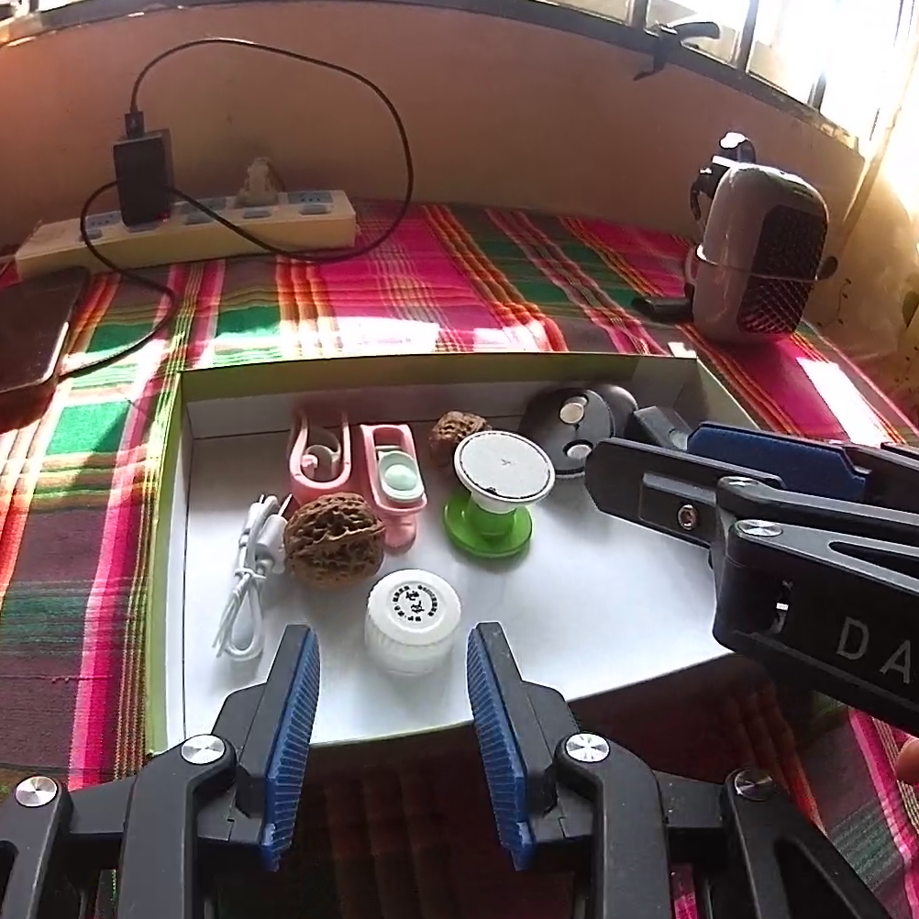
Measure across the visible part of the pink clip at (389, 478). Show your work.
Real size ≈ 4.7 cm
Endpoints: (376, 424), (406, 547)
Size in the image = sqrt((406 - 376)^2 + (547 - 424)^2) = 127 px
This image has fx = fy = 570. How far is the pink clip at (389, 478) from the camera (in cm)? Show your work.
Distance from the camera = focal length * real size / size in the image = 570 * 4.7 / 127 = 21.1 cm
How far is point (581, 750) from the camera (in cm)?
7.6
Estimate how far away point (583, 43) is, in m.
0.368
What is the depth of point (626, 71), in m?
0.387
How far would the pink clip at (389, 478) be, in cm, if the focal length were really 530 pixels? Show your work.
Distance from the camera = focal length * real size / size in the image = 530 * 4.7 / 127 = 19.6 cm
